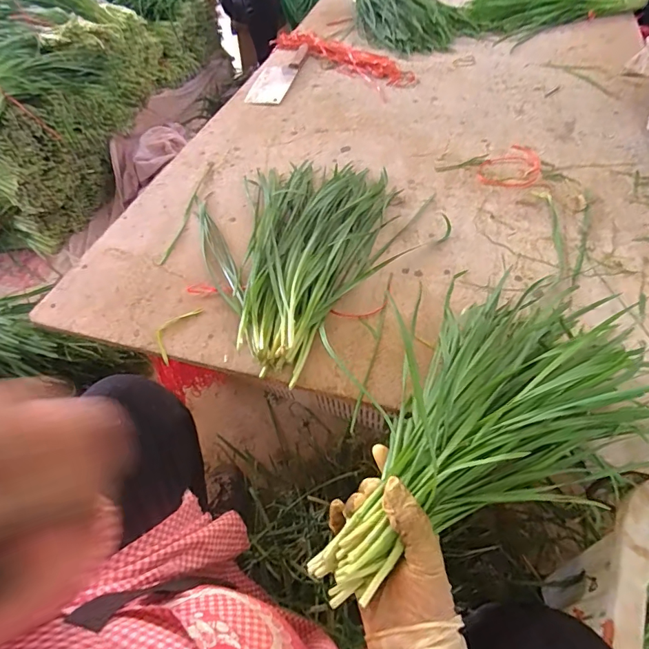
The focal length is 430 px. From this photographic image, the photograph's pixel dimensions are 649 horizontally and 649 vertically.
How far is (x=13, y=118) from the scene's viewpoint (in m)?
1.035

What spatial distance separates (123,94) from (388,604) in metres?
1.472

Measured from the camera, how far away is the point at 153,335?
56.2cm

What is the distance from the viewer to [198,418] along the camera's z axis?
915 mm

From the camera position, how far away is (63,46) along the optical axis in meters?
1.134

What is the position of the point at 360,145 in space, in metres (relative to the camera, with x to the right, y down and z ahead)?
(0.071, -0.349, 0.841)

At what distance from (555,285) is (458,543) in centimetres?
43.8

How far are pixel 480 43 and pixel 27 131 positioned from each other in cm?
116.0

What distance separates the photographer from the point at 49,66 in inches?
43.46

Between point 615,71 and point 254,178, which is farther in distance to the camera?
point 615,71

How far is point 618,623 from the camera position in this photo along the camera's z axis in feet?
1.200

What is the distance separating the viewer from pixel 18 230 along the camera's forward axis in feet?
3.948

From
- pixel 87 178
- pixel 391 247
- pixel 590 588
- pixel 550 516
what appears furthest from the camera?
pixel 87 178

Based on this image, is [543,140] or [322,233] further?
[543,140]

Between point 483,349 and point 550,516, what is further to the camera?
point 550,516

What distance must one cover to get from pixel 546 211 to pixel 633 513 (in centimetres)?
45.0

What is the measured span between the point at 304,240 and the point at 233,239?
135 millimetres

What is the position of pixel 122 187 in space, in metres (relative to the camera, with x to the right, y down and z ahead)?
(-0.643, -0.435, 1.368)

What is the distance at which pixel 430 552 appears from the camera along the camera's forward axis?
29.4 centimetres

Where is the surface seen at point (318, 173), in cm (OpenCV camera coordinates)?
(-1.1, -27.0, 77.3)

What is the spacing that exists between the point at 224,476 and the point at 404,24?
3.856 feet

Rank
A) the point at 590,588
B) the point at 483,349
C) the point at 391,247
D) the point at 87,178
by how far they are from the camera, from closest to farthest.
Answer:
the point at 483,349
the point at 590,588
the point at 391,247
the point at 87,178

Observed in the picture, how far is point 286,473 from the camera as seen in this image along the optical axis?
0.809m
